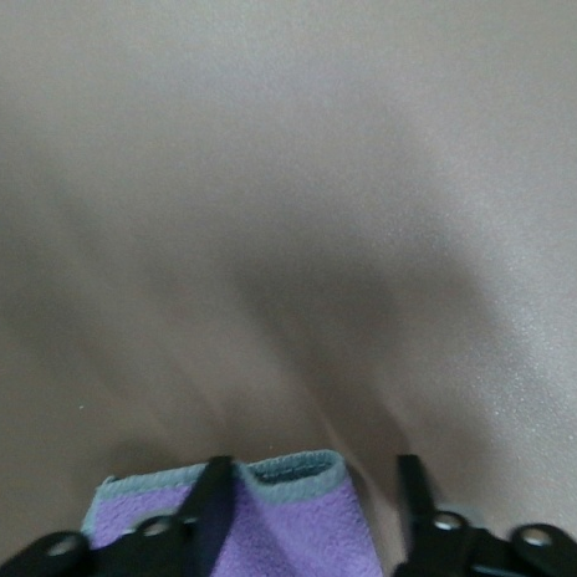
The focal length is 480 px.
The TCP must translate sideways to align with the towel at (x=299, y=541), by 3 mm left.
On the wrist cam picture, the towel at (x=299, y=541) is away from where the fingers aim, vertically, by 7 mm down.
